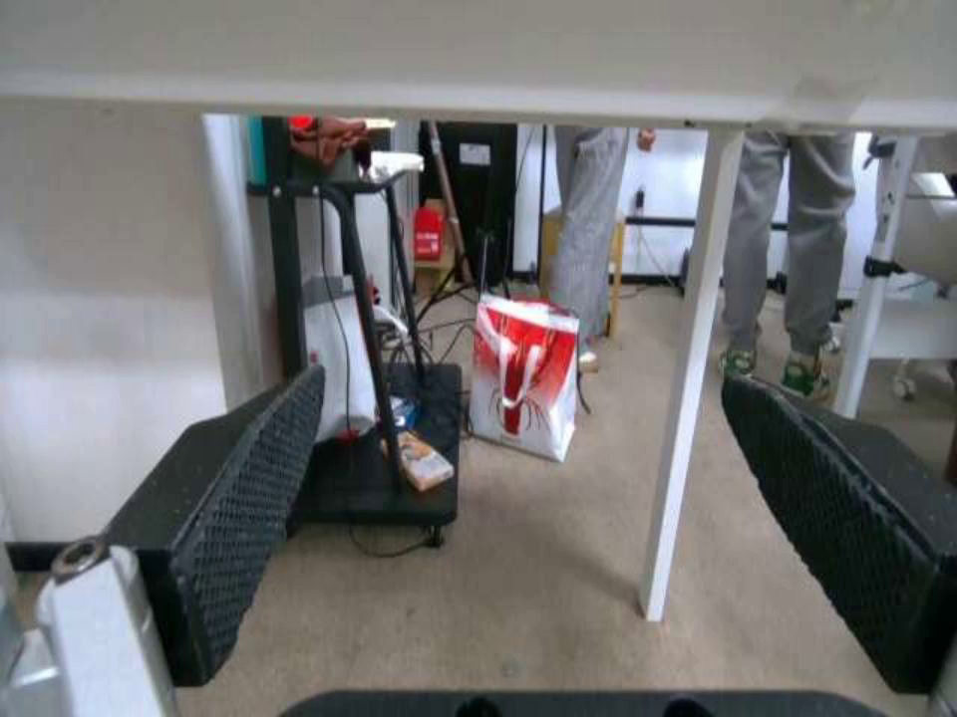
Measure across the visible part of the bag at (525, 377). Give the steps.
Actual size ~ 28.1 cm
Opposite edges: (472, 373), (575, 382)
Size in pixels = sqrt((575 - 472)**2 + (382 - 373)**2) = 103 px
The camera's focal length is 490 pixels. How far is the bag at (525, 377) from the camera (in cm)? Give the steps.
Depth = focal length * actual size / size in pixels = 490 * 28.1 / 103 = 133.7 cm
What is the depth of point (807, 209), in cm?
162.7
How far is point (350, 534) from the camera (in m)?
1.06
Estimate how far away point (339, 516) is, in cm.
100.5
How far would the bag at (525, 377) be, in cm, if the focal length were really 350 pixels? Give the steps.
Depth = focal length * actual size / size in pixels = 350 * 28.1 / 103 = 95.5 cm
